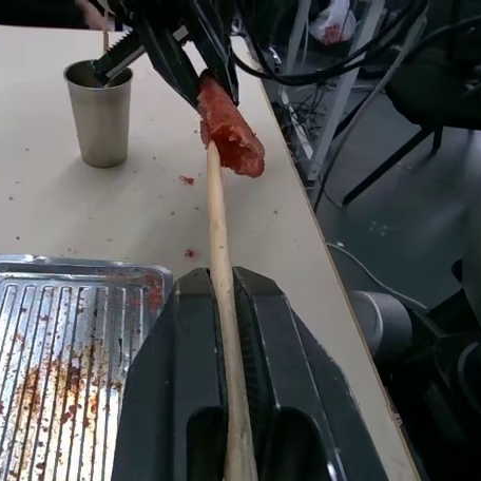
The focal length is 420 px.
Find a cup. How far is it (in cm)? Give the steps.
Location: (99, 106)
Edges: (73, 112), (129, 116)
Apparent size = √((129 − 73)² + (116 − 112)²) = 56 px
True size ≈ 5.0 cm
Depth = focal length × true size ÷ apparent size = 420 × 5.0 ÷ 56 = 37.5 cm
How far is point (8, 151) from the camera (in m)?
0.415
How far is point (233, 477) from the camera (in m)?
0.063
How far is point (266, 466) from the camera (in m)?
0.062
